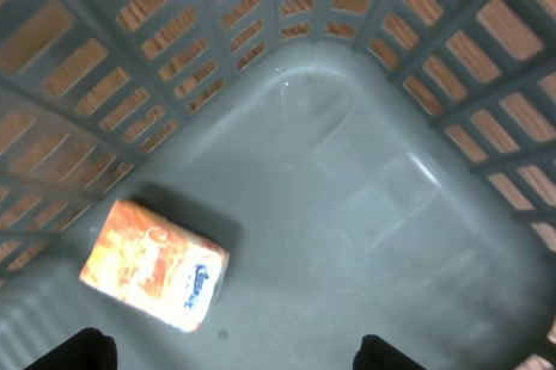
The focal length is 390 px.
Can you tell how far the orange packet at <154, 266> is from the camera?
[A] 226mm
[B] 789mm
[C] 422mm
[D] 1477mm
A

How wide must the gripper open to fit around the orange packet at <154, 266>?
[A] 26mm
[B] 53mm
B

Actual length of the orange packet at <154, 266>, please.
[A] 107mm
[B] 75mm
B

